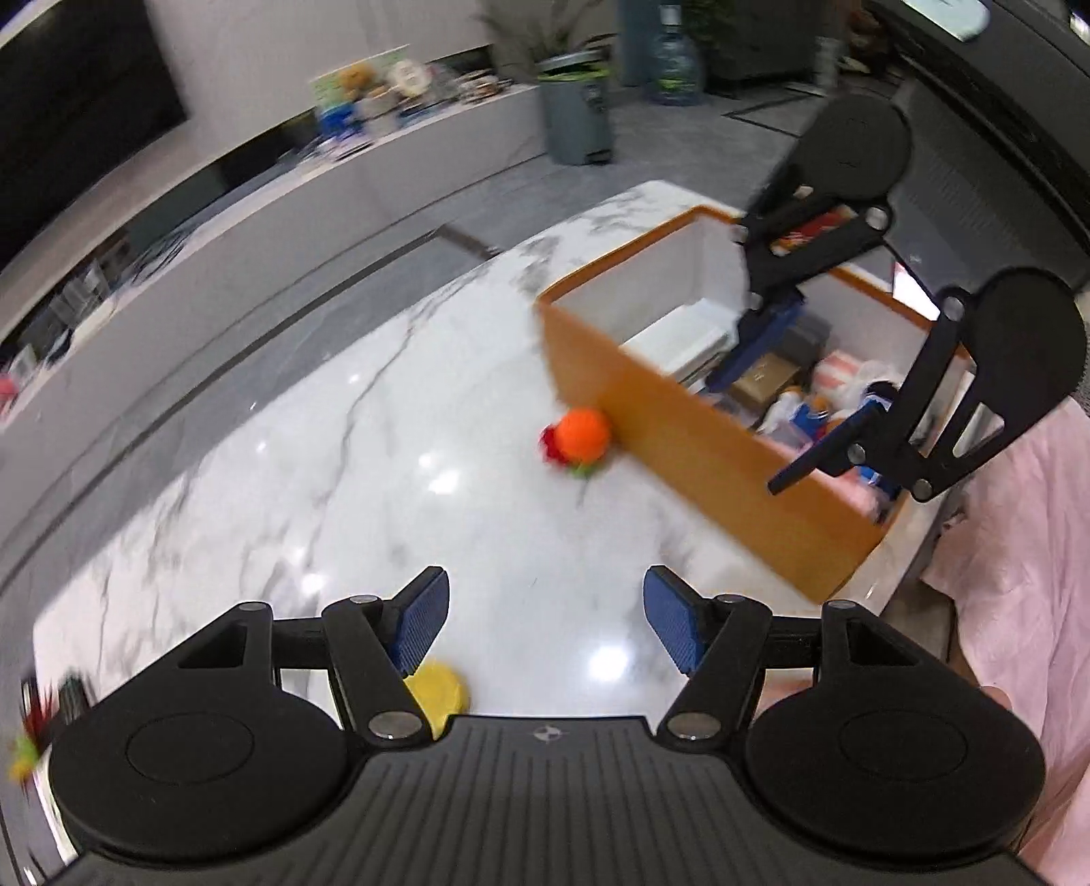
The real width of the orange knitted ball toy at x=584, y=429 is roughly 4.3 centimeters.
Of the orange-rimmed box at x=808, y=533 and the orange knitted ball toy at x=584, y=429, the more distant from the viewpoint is the orange knitted ball toy.
